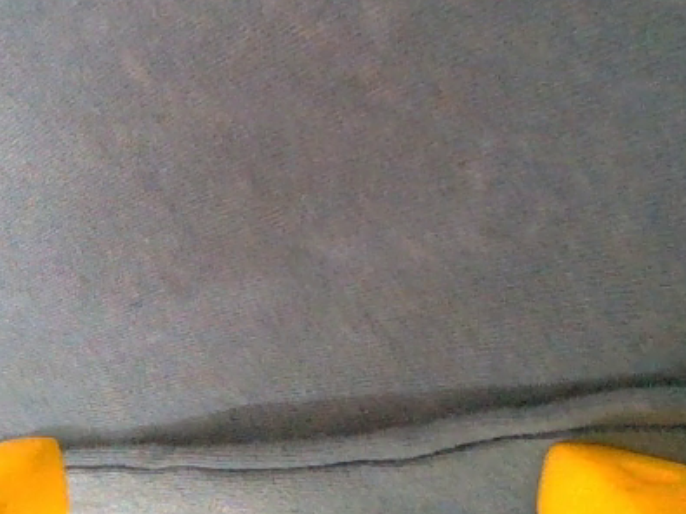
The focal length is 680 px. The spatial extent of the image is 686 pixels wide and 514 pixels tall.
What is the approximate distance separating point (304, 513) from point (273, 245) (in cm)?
5.0

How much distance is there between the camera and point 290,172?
0.091 metres

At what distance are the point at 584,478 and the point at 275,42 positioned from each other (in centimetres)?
6.6

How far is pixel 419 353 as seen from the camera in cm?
9.6

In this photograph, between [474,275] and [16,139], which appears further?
[16,139]

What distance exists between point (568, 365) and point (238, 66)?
5.7 cm

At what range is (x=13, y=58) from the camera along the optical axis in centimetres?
10.2

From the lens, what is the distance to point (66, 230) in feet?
0.372

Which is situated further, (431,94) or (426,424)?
(426,424)

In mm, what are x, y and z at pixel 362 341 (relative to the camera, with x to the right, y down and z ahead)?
(3, 12, 99)

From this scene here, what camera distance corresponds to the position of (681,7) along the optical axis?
0.066 m

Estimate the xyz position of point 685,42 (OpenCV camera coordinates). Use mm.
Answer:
(34, -21, 68)

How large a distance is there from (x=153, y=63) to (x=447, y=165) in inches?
1.71

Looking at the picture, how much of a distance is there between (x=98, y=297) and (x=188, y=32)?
2.05 inches

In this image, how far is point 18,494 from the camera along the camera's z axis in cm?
7.9

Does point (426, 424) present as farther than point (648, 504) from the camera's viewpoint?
Yes

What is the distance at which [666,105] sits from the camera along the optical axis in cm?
7.1

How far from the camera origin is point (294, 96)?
0.086 metres

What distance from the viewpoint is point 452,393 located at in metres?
0.097

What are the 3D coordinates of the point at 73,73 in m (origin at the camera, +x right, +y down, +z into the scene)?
(-0.041, -0.028, 0.099)

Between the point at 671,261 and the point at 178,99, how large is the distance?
0.066 m
